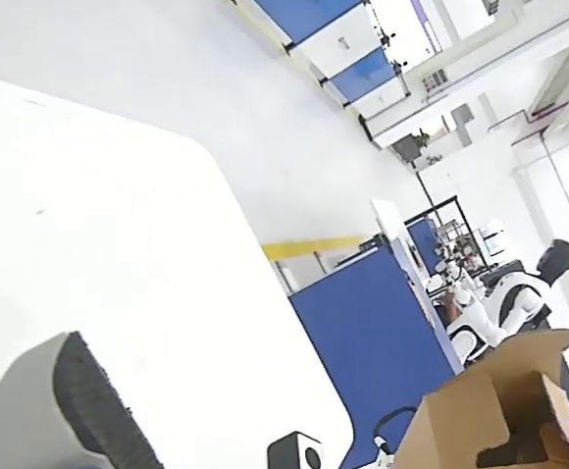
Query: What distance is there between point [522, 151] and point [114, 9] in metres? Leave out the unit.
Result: 6.2
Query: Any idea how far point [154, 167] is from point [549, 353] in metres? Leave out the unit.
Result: 0.6
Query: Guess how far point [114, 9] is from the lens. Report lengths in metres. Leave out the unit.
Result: 2.7
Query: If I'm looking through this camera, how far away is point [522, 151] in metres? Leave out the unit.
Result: 7.0
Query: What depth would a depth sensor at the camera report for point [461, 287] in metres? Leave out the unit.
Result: 2.4
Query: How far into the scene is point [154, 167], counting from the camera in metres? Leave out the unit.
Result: 0.7
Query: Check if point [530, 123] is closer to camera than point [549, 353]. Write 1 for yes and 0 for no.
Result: 0
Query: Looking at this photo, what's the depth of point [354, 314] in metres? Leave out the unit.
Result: 1.4
